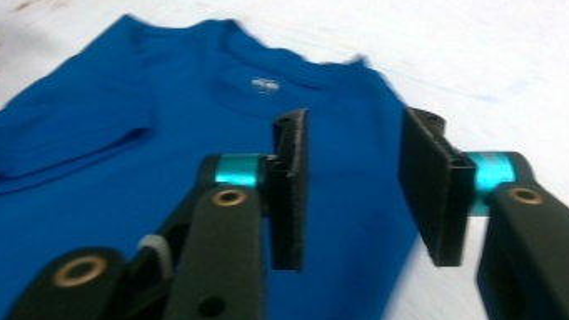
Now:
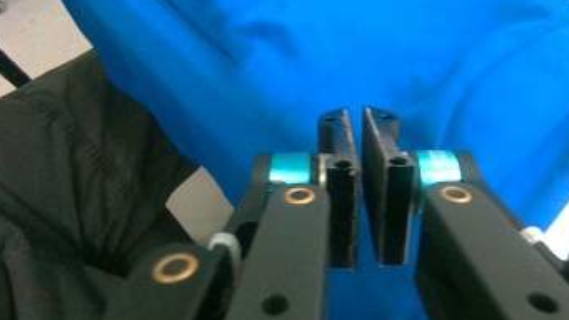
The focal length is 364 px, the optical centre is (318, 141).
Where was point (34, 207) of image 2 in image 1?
out of view
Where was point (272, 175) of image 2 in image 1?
on the gripper
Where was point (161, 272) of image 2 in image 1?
on the gripper
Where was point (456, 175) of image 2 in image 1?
on the gripper
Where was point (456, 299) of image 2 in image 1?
on the gripper
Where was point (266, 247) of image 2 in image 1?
on the gripper
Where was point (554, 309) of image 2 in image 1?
on the gripper
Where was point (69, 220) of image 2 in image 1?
out of view
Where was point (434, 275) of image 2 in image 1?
on the gripper
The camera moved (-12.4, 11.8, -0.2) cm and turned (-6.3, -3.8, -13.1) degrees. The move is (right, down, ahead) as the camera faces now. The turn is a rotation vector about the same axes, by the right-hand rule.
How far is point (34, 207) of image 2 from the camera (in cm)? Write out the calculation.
Same point in image 1: out of view, so can't triangulate
Depth ~ 31.2 cm
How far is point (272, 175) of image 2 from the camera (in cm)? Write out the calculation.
Same point in image 1: it moves with the camera, so can't triangulate
Depth ~ 8.6 cm
